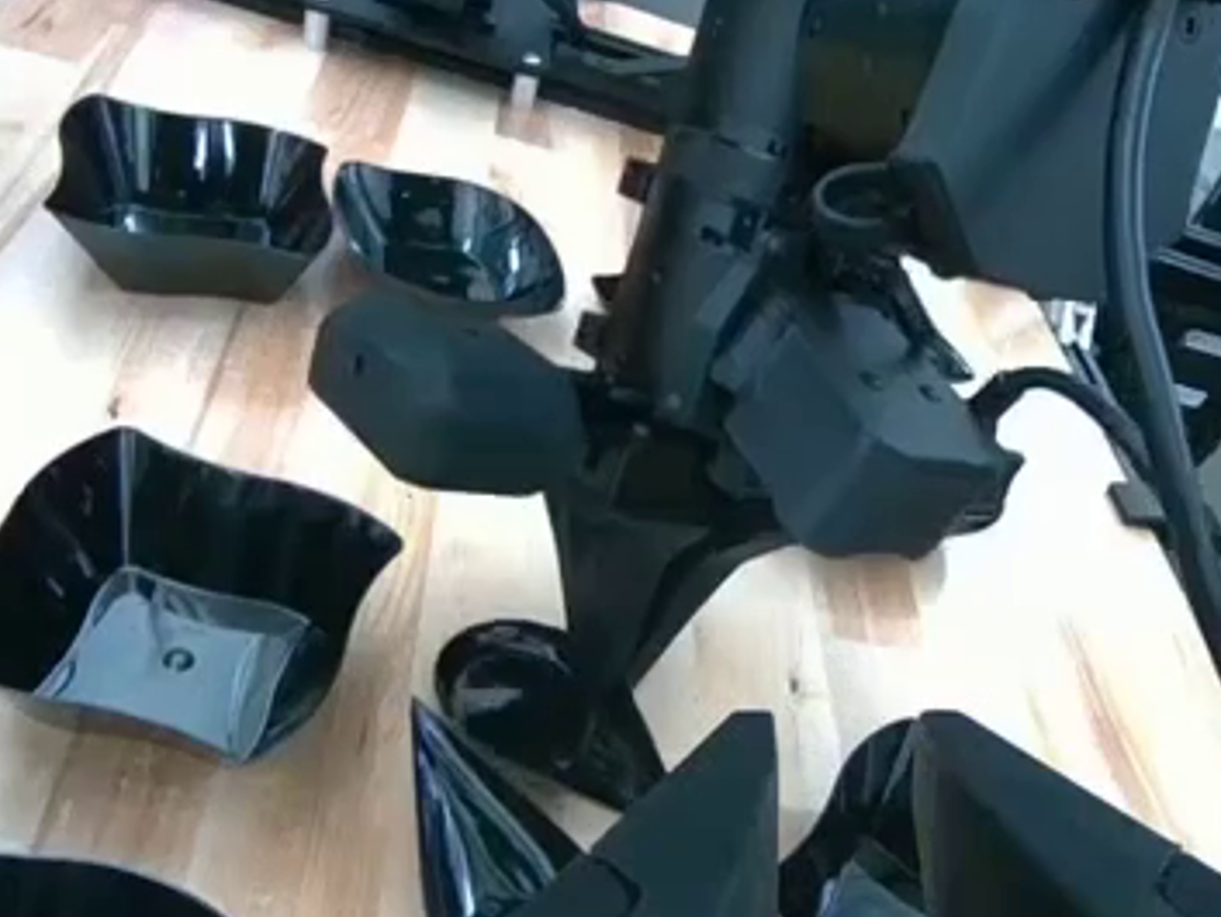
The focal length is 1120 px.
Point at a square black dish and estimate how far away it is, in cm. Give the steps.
Pixel: (157, 596)
Edge pixels: (105, 712), (192, 456)
Size in pixels = sqrt((192 - 105)^2 + (712 - 456)^2) = 270 px
Actual size: about 7.1 cm
Depth = focal length * actual size / size in pixels = 1120 * 7.1 / 270 = 29.5 cm
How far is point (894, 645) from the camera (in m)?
0.403
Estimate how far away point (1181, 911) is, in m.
0.066
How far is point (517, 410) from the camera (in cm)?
24.5
